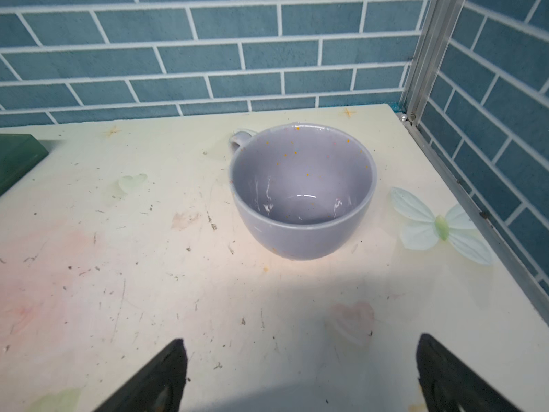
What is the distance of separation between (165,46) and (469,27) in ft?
1.394

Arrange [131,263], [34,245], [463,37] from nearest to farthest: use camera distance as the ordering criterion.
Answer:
1. [131,263]
2. [34,245]
3. [463,37]

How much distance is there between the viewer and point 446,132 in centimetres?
34.1

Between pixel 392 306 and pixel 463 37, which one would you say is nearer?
pixel 392 306

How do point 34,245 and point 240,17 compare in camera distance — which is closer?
point 34,245

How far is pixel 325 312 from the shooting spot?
187mm

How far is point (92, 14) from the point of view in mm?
348

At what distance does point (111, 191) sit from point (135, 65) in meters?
0.203

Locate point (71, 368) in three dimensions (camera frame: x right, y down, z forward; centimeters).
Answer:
(-14.8, 11.2, 18.2)

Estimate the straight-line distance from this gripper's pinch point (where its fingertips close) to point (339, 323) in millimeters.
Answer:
105

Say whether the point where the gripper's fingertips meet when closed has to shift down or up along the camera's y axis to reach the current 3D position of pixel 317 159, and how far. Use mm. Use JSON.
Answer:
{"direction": "up", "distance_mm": 97}

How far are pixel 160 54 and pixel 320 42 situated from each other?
243mm

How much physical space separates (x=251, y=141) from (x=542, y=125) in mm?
292

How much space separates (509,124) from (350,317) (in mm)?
279

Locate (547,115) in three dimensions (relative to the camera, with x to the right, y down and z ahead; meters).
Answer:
(0.271, -0.084, 0.206)

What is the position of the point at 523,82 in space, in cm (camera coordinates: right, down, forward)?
(26.7, -12.5, 22.7)

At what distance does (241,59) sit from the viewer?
0.376 m

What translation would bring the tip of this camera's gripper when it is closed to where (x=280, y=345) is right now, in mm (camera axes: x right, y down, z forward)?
(-3, 47, 83)

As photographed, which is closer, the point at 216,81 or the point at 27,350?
the point at 27,350

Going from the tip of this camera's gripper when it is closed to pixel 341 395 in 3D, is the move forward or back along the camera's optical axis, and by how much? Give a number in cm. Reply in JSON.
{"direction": "forward", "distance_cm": 5.9}

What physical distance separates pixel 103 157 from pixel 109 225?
0.133 metres

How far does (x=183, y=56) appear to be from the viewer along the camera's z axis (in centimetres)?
37.7

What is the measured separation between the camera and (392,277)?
0.200 meters

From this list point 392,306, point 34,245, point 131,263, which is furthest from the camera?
point 34,245

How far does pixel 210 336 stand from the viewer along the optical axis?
18.5 centimetres

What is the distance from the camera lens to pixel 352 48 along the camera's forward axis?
0.363 m

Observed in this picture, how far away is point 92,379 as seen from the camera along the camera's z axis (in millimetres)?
176
